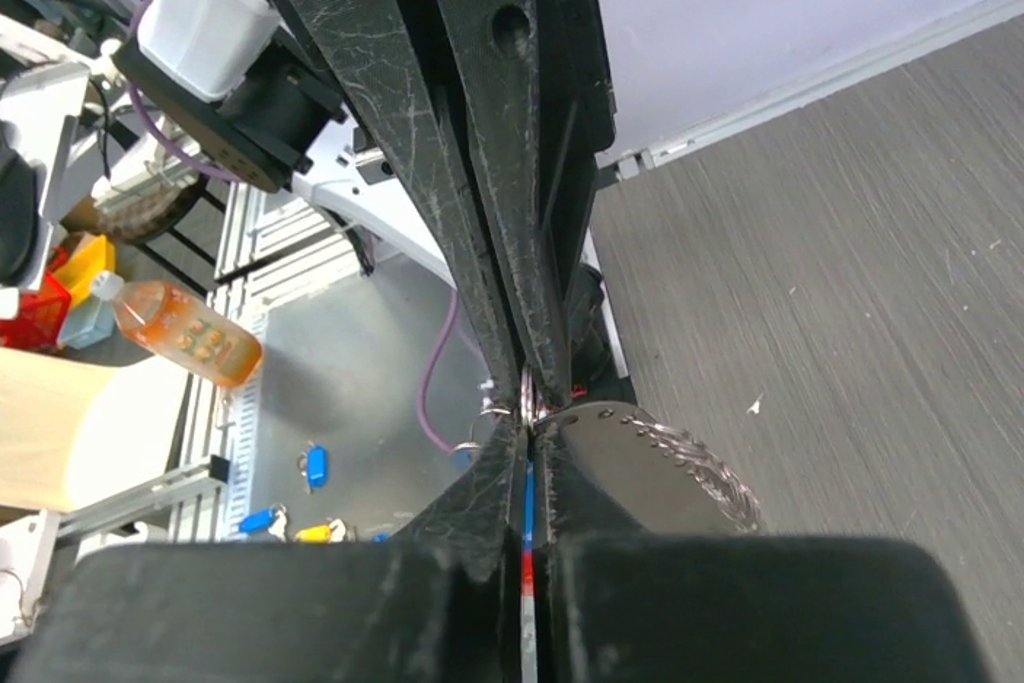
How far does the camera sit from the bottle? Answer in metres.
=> 0.71 m or so.
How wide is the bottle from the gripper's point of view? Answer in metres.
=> Around 0.08 m, I'd say.
